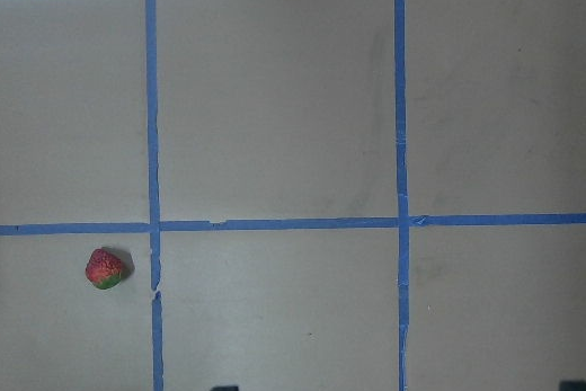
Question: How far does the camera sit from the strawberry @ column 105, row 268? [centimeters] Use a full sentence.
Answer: From where the picture was taken, the strawberry @ column 105, row 268 is about 48.7 centimeters away.

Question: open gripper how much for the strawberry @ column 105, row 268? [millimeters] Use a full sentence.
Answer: The strawberry @ column 105, row 268 has a width of 32 millimeters.

